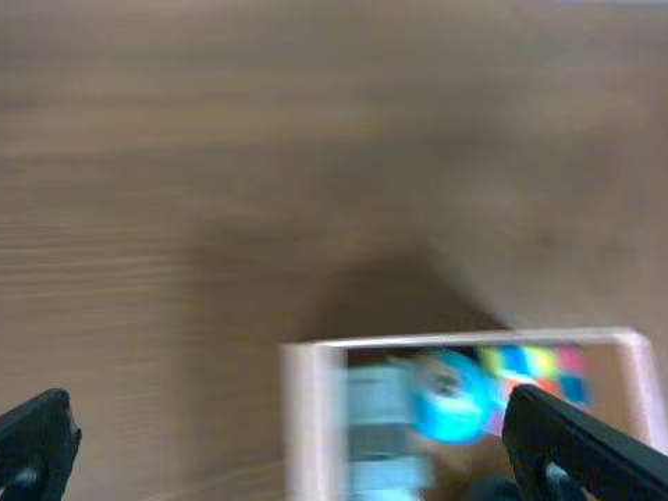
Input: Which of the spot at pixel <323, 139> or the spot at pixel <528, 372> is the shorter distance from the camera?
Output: The spot at pixel <528, 372>
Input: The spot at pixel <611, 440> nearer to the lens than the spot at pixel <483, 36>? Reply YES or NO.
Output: YES
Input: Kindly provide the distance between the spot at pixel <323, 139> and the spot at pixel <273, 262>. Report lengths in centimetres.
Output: 10.9 centimeters
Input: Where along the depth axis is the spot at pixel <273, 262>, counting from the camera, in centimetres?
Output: 33.1 centimeters
